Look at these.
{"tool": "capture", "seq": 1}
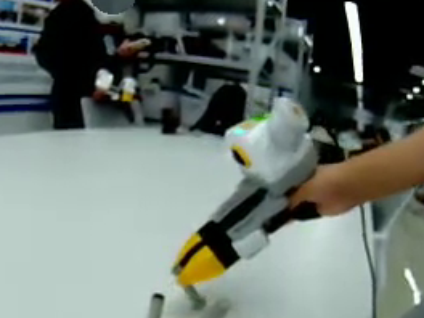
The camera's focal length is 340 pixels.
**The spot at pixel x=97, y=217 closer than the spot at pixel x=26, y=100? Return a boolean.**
True

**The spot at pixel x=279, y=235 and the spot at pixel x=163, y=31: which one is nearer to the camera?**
spot at pixel x=279, y=235

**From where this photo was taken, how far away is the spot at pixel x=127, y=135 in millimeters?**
1424

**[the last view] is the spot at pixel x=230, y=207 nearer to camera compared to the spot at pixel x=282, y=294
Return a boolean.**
True

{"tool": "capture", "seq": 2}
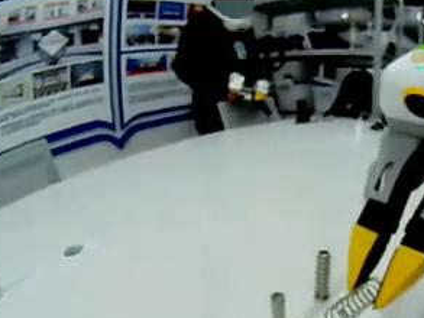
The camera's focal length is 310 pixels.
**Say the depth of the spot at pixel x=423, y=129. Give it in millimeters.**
169

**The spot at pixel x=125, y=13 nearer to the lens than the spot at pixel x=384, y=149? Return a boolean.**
False

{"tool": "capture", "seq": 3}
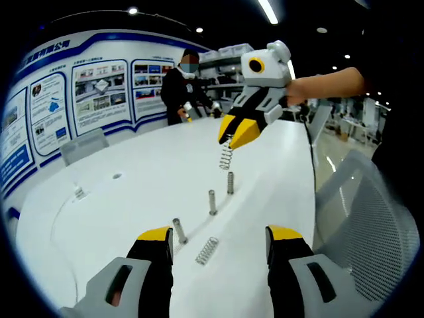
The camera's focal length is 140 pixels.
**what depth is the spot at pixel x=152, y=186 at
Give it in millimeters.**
372

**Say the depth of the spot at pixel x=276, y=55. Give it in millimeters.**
154

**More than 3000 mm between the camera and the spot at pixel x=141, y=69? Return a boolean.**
False

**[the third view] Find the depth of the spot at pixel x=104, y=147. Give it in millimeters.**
874

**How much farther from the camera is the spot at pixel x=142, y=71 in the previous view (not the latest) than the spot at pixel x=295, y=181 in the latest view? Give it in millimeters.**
2012

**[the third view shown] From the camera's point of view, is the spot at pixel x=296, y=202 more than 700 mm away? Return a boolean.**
False

